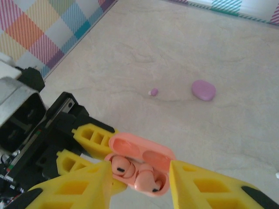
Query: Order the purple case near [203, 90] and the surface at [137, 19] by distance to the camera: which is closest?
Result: purple case near [203, 90]
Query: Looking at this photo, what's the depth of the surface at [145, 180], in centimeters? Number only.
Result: 13.6
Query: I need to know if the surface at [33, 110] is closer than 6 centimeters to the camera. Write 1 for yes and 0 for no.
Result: 0
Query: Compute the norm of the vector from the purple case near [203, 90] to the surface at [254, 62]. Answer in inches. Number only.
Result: 6.2
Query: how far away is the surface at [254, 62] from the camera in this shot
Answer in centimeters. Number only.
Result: 43.6
